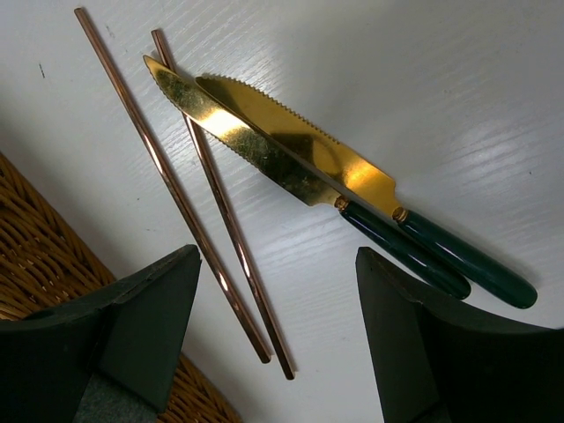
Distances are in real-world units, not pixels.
Measured point to point, the spot at (96, 92) and the spot at (487, 166) are nineteen centimetres apart.
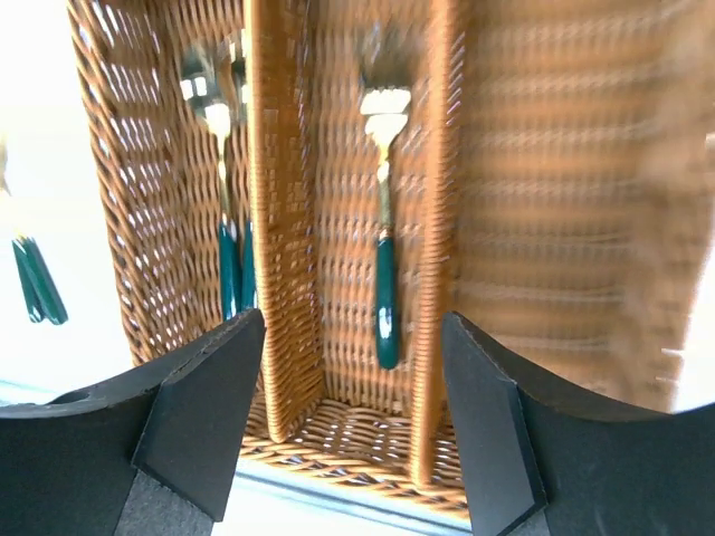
Measured point to point, the spot at (153, 137) and the spot at (531, 37) are twenty-one centimetres apart.
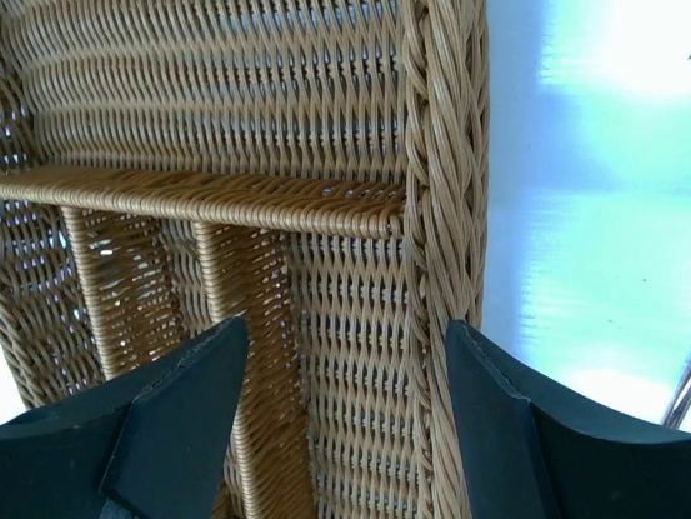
Measured point to point, the spot at (690, 517) and the spot at (135, 459) are seven centimetres apart.
